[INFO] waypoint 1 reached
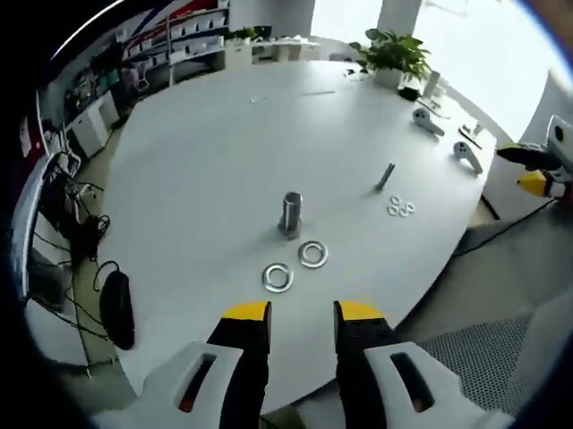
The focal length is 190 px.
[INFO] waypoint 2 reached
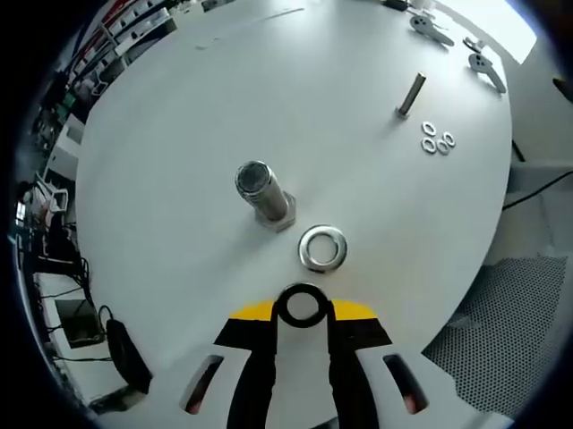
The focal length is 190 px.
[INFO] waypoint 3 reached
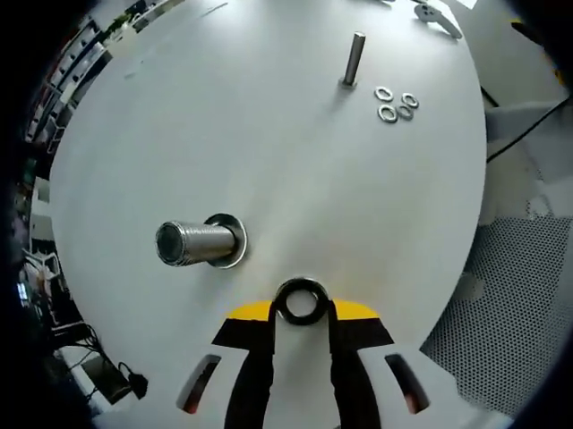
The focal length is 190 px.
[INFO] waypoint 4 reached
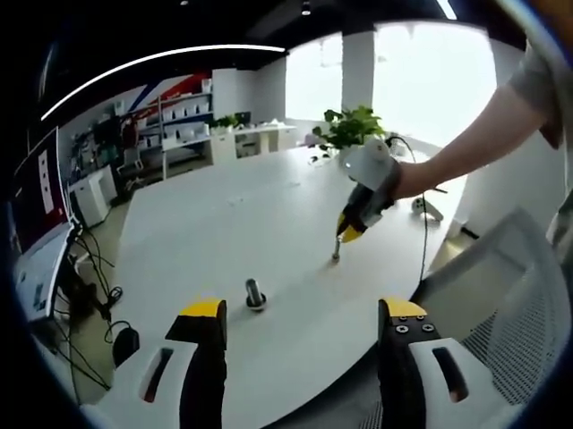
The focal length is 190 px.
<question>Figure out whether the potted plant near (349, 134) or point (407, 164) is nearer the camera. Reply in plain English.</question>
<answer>Point (407, 164) is closer.</answer>
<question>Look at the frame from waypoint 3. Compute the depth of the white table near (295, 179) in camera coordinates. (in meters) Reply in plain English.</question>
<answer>Somewhere near 0.132 m.</answer>
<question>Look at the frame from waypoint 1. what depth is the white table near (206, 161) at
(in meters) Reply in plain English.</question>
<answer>0.310 m, roughly.</answer>
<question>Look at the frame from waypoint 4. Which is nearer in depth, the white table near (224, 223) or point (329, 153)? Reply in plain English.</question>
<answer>That would be the white table near (224, 223).</answer>
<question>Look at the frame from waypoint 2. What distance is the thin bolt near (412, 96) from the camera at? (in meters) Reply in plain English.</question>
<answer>0.130 m, roughly.</answer>
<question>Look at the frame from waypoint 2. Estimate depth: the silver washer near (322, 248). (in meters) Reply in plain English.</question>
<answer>Looks like 0.142 m.</answer>
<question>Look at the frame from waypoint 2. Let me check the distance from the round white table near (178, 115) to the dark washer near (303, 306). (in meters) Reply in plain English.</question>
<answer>They're about 0.266 m apart.</answer>
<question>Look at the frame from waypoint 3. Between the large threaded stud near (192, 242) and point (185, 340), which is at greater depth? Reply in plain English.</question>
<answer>I'd go with point (185, 340).</answer>
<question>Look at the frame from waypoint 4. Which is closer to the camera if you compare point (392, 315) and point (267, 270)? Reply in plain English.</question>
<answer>Point (392, 315) is closer to the camera.</answer>
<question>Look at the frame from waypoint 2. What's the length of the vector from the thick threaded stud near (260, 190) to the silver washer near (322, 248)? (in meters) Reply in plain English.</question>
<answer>Close to 0.076 m.</answer>
